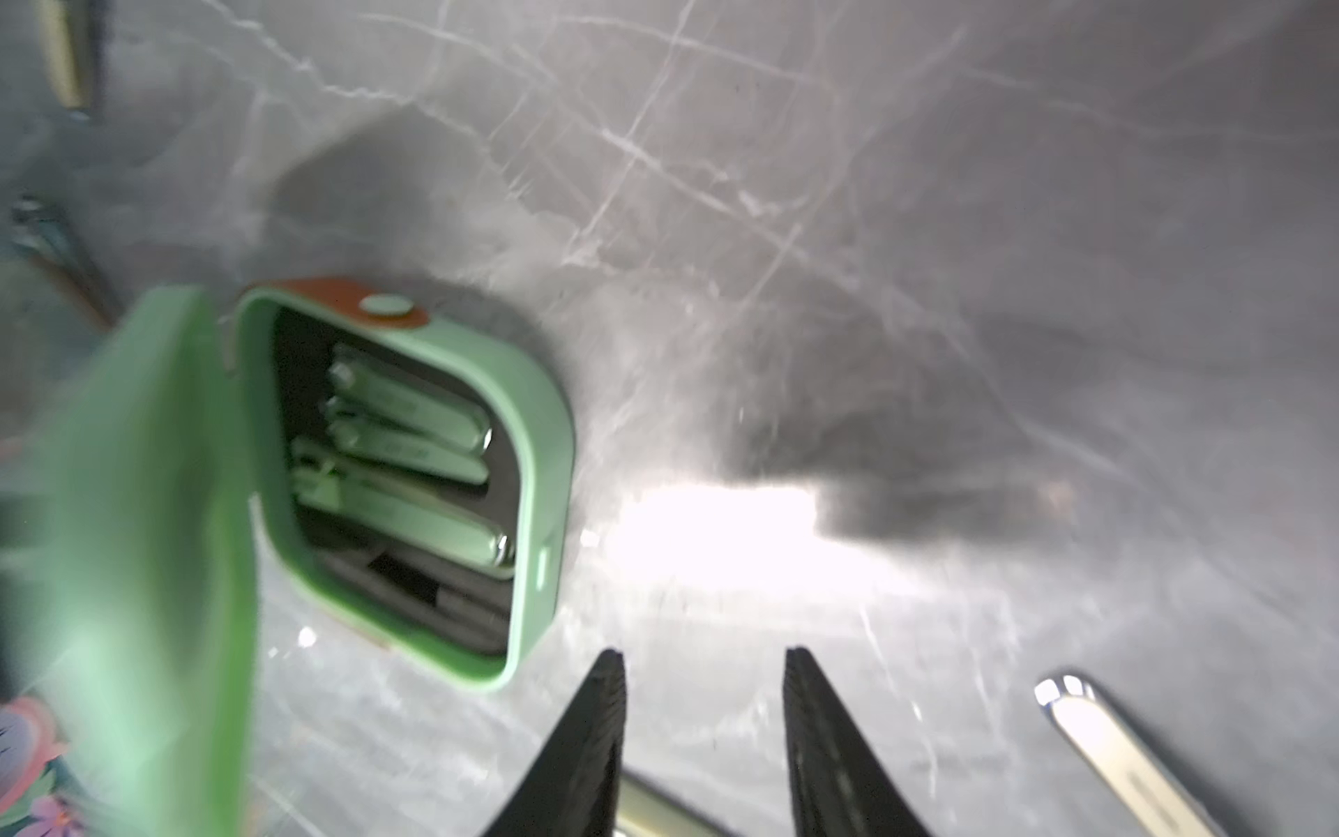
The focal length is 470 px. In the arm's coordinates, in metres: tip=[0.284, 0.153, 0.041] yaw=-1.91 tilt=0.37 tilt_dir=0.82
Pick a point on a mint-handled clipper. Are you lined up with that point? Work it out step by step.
Mint-handled clipper: at (341, 486)
Going straight down, the gripper lands at: (730, 563)
Error right in the picture ~ -0.122 m
Error up in the picture ~ 0.009 m
Picture right, in the arm's axes = (cos(yaw), sin(yaw)) = (cos(-1.91), sin(-1.91)) = (-0.333, -0.943)
Picture up, in the arm's axes = (-sin(yaw), cos(yaw)) = (0.943, -0.333)
Move = error right * picture right + error up * picture up = -0.122 * (-0.333, -0.943) + 0.009 * (0.943, -0.333) = (0.049, 0.112) m
New position = tip + move = (0.284, 0.153) + (0.049, 0.112) = (0.333, 0.265) m
Length of the move = sqrt(0.049**2 + 0.112**2) = 0.122 m
Lined up (within 0.02 m)? 0.122 >= 0.02, so no
